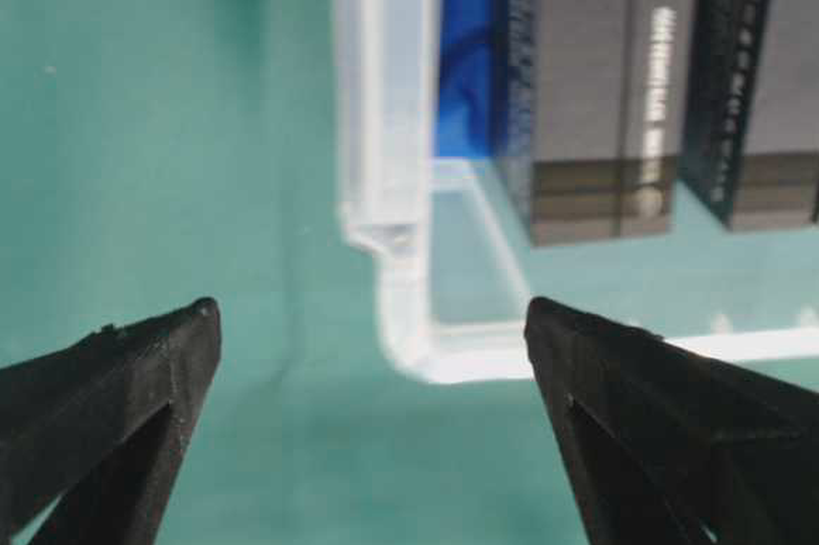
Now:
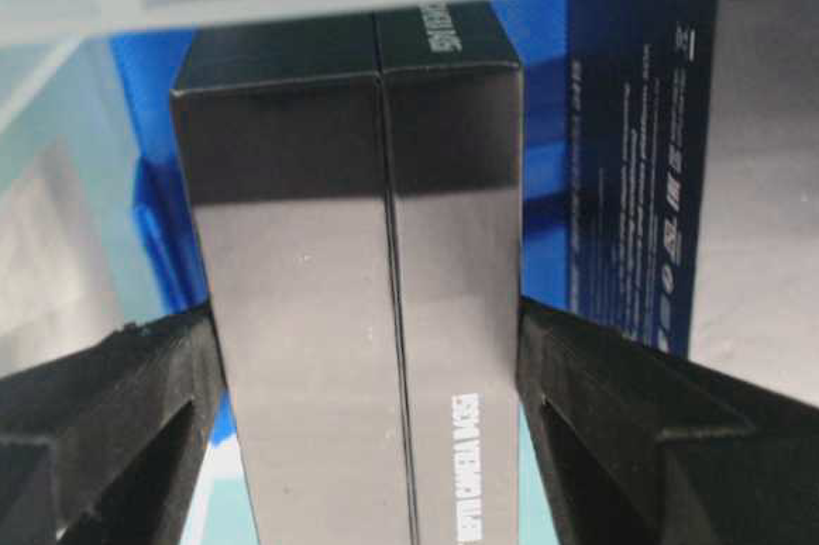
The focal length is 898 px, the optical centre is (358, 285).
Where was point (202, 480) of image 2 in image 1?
[406, 185]
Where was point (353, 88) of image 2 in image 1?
out of view
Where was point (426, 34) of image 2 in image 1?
out of view
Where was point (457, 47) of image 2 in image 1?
out of view
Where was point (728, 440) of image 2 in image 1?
on the gripper
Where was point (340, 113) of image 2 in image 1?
out of view
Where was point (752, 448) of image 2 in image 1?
on the gripper
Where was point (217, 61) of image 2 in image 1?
out of view
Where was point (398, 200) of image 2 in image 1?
out of view
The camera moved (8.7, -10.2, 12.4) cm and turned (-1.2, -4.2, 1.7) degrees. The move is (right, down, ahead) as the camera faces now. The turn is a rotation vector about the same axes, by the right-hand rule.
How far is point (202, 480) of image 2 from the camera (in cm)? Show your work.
Same point in image 1: (406, 185)
Lens distortion: small
Without the rotation = (406, 185) rotated by (1.2, 4.2, -1.7) degrees = (469, 163)
Parallax in y = 163 - 480 = -317 px
Pixels from centre = 163 - 285 = -122 px
Depth = (focal length * move down - pixels from centre * move ahead) / parallax = (898 * (-10.2) - (-122) * 12.4) / (-317) = (-9159.6 - (-1512.8)) / (-317) = -7646.8 / (-317) = 24.1 cm
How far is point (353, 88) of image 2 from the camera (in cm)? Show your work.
Same point in image 1: out of view, so can't triangulate
Depth ~ 12.5 cm
